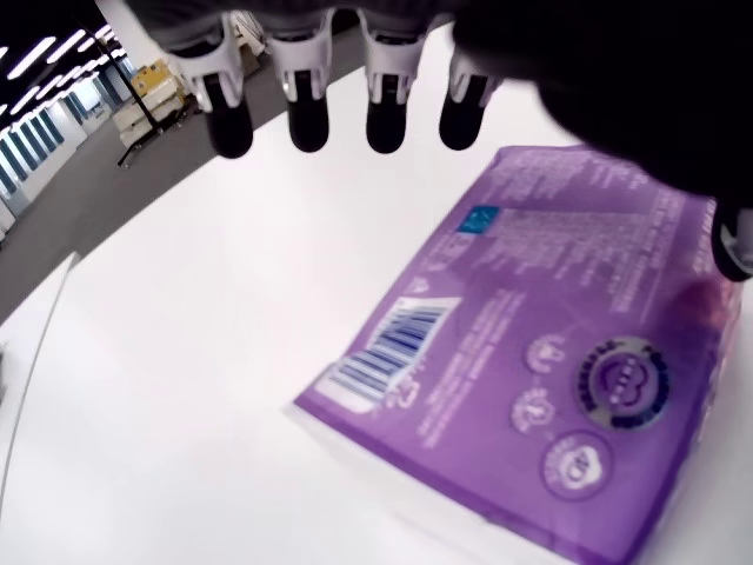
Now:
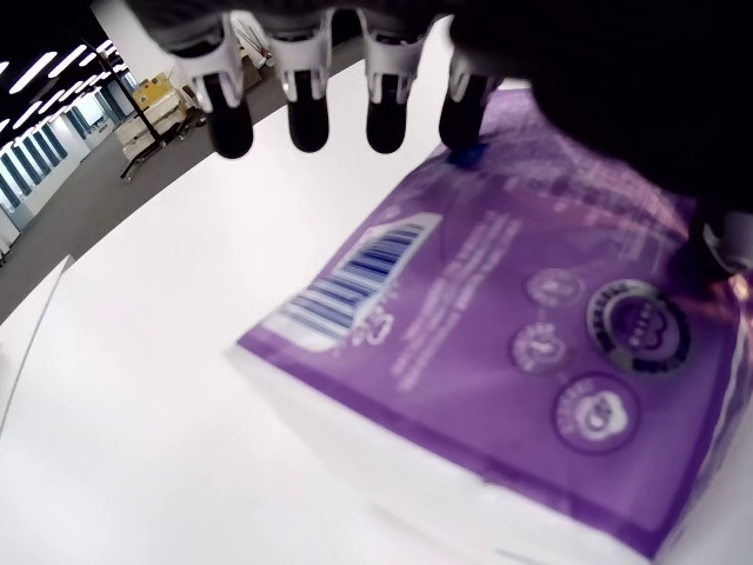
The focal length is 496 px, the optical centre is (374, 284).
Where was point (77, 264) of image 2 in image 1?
[81, 264]
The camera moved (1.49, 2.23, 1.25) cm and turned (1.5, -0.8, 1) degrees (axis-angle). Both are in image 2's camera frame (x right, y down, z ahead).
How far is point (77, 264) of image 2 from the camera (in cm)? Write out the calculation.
Match in image 1: (81, 264)
Lens distortion: too large to triangulate
Estimated depth ≈ 59.0 cm
